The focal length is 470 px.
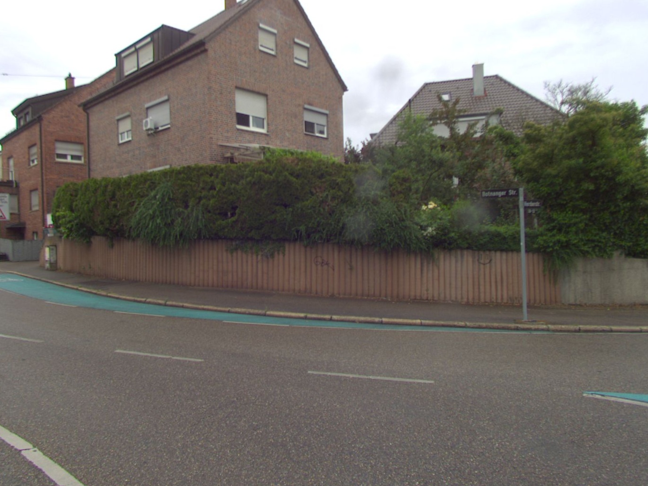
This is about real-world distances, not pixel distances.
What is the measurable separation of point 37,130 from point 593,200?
29741mm

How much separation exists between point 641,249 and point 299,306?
37.0ft

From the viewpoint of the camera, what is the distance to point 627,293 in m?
16.0

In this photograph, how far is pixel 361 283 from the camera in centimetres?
1461

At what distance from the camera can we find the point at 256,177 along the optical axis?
14305 millimetres

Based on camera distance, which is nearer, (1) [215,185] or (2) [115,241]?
(1) [215,185]

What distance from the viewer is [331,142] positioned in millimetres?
23550

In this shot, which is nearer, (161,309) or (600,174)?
(161,309)

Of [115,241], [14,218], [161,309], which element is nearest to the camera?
[161,309]

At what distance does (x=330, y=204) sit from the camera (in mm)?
14206

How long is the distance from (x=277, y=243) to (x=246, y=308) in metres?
3.62

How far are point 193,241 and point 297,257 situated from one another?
3.57 m

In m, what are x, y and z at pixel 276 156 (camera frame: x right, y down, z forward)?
(-1.47, -2.61, 14.54)

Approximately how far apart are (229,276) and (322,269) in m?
3.07

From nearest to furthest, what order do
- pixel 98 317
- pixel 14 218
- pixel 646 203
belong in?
pixel 98 317
pixel 646 203
pixel 14 218

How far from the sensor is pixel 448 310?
41.6 ft

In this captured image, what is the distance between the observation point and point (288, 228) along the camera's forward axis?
14412 millimetres

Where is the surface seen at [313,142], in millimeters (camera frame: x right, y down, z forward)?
(-532, -4624, 22380)

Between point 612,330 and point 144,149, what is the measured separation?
59.4ft

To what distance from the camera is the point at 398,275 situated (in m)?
14.6

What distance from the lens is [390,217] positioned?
14.1 metres

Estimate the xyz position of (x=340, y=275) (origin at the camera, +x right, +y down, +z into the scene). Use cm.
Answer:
(47, 97, 1467)

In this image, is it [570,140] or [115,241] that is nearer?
[570,140]
